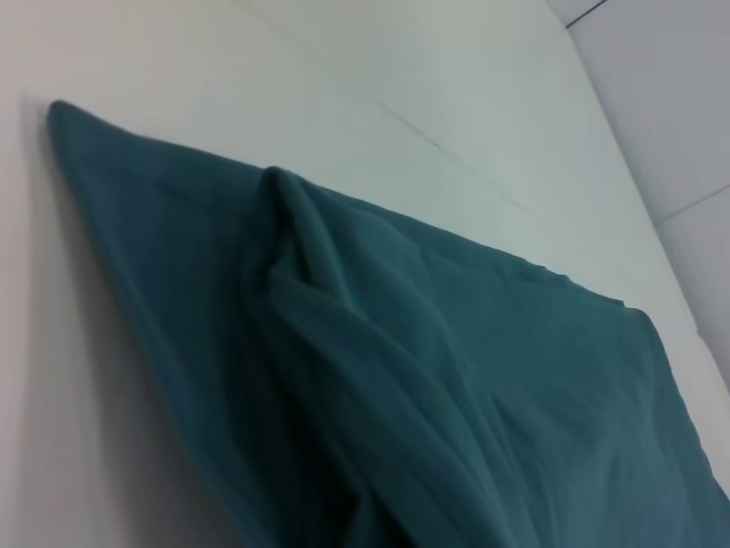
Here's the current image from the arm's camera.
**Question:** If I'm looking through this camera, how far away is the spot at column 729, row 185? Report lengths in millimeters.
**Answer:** Approximately 935 millimeters

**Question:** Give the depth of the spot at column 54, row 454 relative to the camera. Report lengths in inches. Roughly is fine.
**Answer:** Approximately 7 inches

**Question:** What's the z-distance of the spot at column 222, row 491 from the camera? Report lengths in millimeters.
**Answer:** Approximately 212 millimeters

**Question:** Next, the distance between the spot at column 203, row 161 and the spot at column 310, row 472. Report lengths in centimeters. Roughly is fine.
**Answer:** Approximately 12 centimeters

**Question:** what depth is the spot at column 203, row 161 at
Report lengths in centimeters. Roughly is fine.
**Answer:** Approximately 27 centimeters

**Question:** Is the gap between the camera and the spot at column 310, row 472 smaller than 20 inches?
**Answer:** Yep

